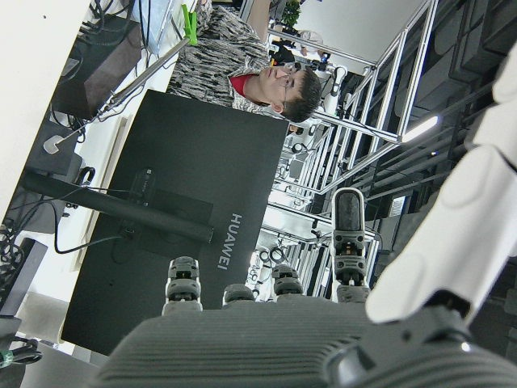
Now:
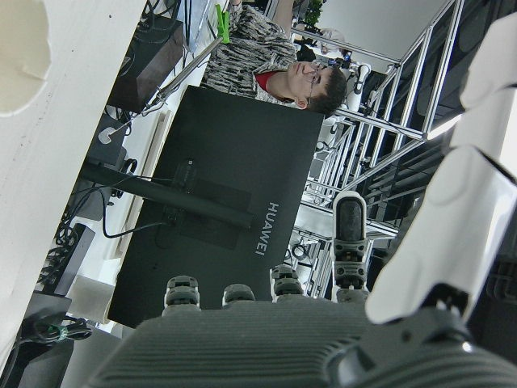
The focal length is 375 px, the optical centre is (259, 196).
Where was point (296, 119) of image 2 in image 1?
[261, 126]
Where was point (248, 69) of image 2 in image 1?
[222, 74]
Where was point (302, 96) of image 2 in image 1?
[277, 100]
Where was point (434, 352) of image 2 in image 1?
on the gripper
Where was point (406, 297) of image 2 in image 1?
on the gripper
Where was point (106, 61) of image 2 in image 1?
[43, 66]
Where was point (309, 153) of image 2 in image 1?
[276, 162]
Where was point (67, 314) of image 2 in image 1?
[17, 334]
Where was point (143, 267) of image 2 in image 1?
[98, 284]
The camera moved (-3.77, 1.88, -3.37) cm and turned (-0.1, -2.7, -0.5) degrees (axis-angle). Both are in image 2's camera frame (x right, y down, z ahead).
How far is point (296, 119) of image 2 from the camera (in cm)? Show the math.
In image 1: (261, 126)
Lens distortion: small
Without the rotation = (261, 126) rotated by (0.1, 2.7, 0.5) degrees = (279, 125)
Parallax in x = 279 - 296 = -17 px
Pixels from centre = 279 - 259 = 20 px
Depth = (focal length * move right - pixels from centre * move ahead) / parallax = (375 * (-3.77) - 20 * (-3.37)) / (-17) = (-1413.75 - (-67.4)) / (-17) = -1346.35 / (-17) = 79.2 cm
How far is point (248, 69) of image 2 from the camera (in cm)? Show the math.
In image 1: (222, 74)
Lens distortion: small
Without the rotation = (222, 74) rotated by (0.1, 2.7, 0.5) degrees = (241, 73)
Parallax in x = 241 - 248 = -7 px, too small to triangulate
Depth ~ 156.0 cm
